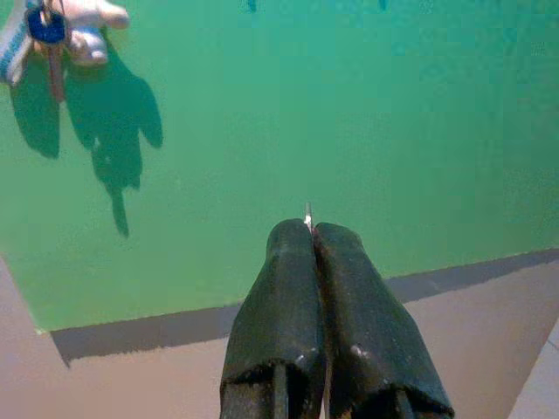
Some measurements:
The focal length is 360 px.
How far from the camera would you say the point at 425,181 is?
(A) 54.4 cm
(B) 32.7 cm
(B) 32.7 cm
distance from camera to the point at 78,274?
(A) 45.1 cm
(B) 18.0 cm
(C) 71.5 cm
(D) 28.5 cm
(D) 28.5 cm
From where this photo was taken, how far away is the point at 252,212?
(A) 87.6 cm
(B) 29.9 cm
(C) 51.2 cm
(B) 29.9 cm
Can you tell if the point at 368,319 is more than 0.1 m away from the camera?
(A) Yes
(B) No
(B) No
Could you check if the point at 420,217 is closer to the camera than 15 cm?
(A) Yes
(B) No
(B) No
